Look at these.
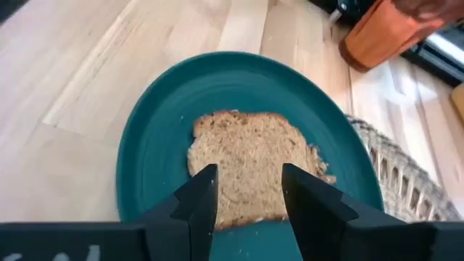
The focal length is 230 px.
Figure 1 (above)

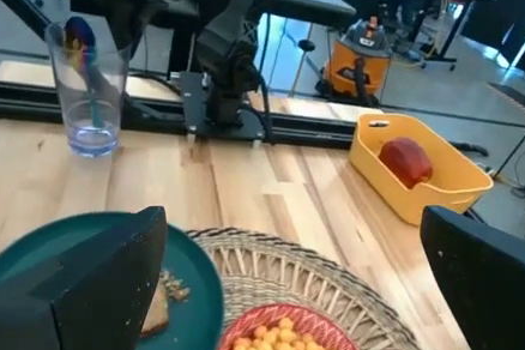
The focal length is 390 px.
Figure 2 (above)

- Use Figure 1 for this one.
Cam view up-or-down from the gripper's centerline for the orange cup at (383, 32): Up
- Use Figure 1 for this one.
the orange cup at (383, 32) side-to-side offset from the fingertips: Right 7.1 inches
